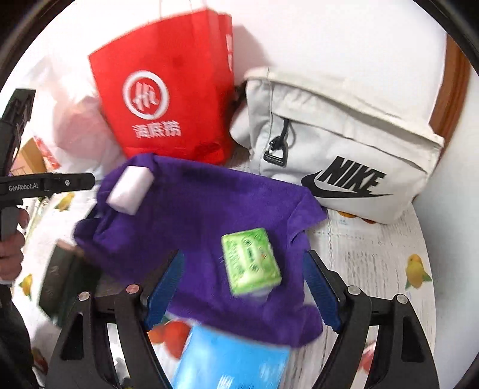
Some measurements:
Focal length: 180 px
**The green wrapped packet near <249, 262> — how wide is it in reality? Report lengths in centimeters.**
approx. 5.6 centimeters

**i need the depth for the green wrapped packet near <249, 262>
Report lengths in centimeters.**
approx. 19.4 centimeters

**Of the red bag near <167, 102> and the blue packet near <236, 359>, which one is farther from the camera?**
the red bag

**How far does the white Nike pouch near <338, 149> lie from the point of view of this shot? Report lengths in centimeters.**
approx. 20.0 centimeters

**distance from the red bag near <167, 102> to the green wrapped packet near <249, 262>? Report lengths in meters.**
approx. 0.248 meters

